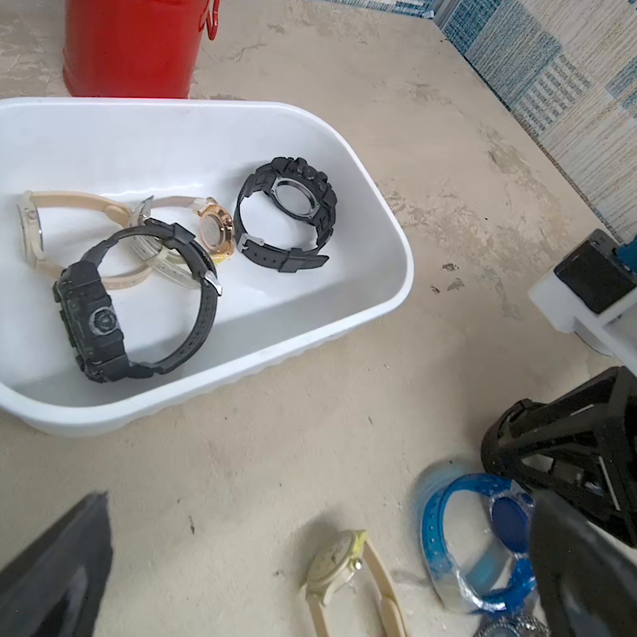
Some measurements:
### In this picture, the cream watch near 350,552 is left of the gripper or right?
right

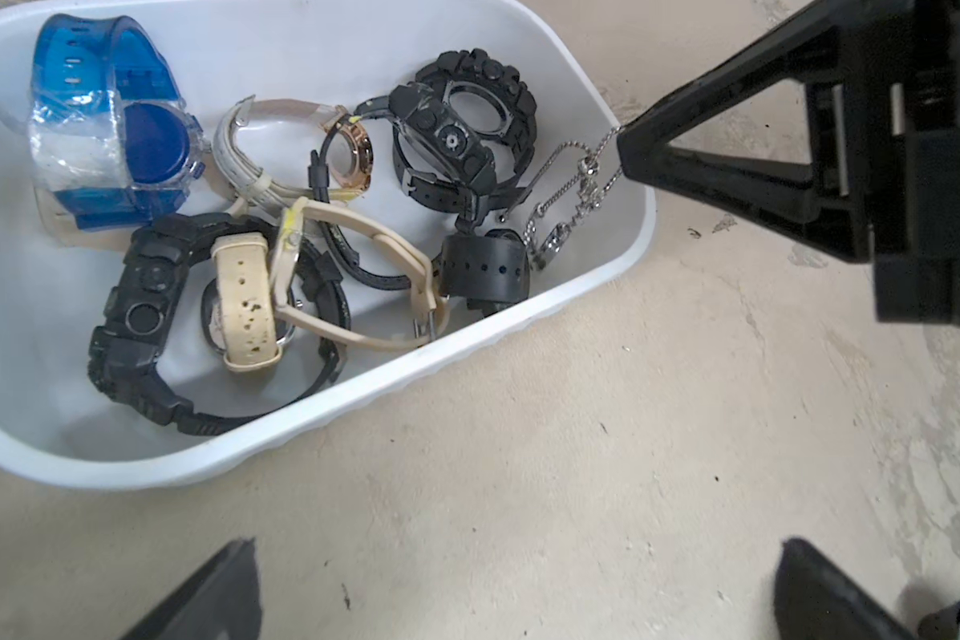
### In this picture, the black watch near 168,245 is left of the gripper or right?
left

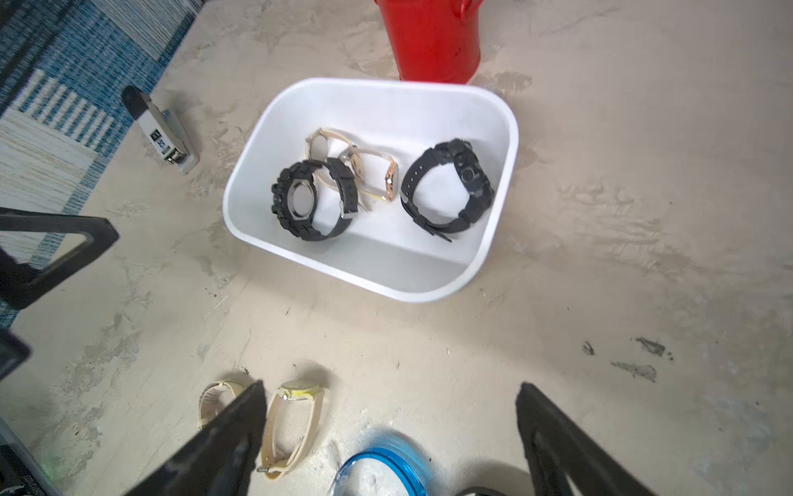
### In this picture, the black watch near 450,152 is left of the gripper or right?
right

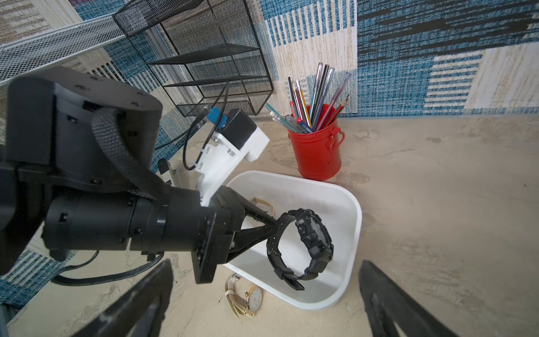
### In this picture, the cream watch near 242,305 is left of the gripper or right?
left

